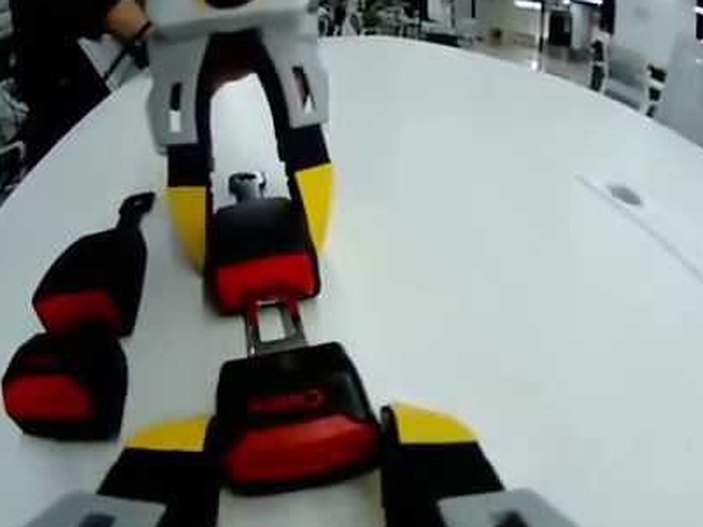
Depth reading at the point at x=149, y=142?
Answer: Approx. 371 mm
How far does the point at x=393, y=114 lie from the point of view of this shot?
Answer: Approx. 422 mm
How far apart, point to point, are the point at x=567, y=165 and the point at x=388, y=156?
Answer: Approx. 190 mm
the depth at the point at x=388, y=156?
Answer: Approx. 316 mm
Need to know the nearer one: the point at x=435, y=331 or the point at x=386, y=128.
Answer: The point at x=435, y=331
Guess how far the point at x=567, y=165 is from the lens.
Answer: Approx. 324 mm
Work out how far the point at x=195, y=21 is from the camera's viewpoint.
Answer: Approx. 126 mm
